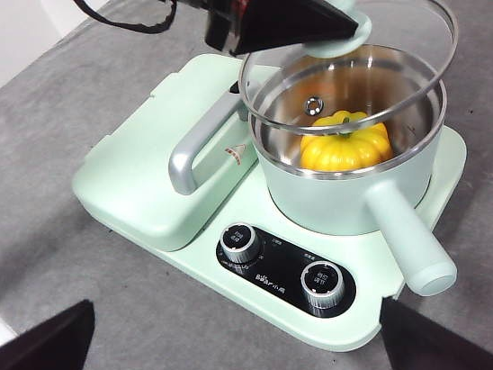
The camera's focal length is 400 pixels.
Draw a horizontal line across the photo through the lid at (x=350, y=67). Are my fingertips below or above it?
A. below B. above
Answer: A.
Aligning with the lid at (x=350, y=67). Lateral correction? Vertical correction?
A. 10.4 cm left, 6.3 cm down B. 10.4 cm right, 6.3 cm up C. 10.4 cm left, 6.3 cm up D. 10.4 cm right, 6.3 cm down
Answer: B.
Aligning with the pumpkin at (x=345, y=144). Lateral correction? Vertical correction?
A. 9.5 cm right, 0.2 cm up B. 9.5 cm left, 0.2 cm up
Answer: A.
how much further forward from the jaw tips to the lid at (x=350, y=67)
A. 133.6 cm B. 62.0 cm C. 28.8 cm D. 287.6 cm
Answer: C.
